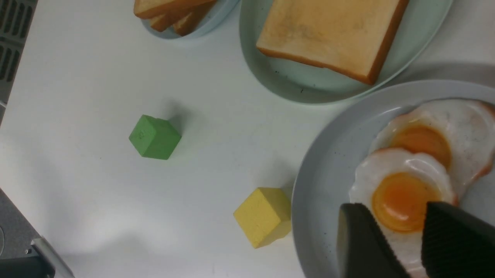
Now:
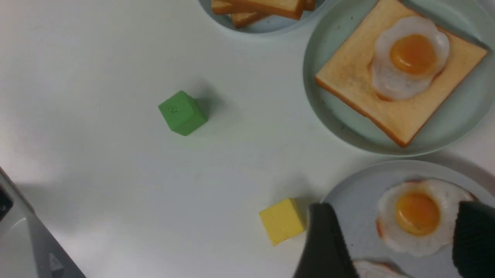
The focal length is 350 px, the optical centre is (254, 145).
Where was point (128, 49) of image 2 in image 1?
[110, 99]
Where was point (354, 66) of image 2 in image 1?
[290, 17]
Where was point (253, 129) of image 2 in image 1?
[221, 129]
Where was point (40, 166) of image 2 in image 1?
[71, 231]
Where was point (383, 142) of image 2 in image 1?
[350, 87]
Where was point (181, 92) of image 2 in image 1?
[143, 116]
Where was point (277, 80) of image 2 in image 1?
[231, 69]
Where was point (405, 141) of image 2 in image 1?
[366, 74]
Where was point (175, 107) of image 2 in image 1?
[141, 133]
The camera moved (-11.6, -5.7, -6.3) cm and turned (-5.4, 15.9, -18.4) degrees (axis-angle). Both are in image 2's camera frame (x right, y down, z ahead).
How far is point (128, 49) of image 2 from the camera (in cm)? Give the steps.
Same point in image 1: (110, 99)
Lens distortion: small
Corrected for the turn = (110, 99) rotated by (5.4, -15.9, 18.4) degrees = (8, -15)
Shift in x = 8 − 128 = -120 px
Pixels from centre = 8 − 254 = -246 px
Depth = (focal length × move right − pixels from centre × move ahead) ÷ shift = (350 × (-11.6) − (-246) × (-6.3)) ÷ (-120) = (-4060 − 1549.8) ÷ (-120) = -5609.8 ÷ (-120) = 46.7 cm
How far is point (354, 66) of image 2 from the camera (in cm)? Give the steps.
Same point in image 1: (290, 17)
Lens distortion: small
Corrected for the turn = (290, 17) rotated by (5.4, -15.9, 18.4) degrees = (239, -17)
Shift in x = 239 − 354 = -115 px
Pixels from centre = 239 − 254 = -15 px
Depth = (focal length × move right − pixels from centre × move ahead) ÷ shift = (350 × (-11.6) − (-15) × (-6.3)) ÷ (-115) = (-4060 − 94.5) ÷ (-115) = -4154.5 ÷ (-115) = 36.1 cm
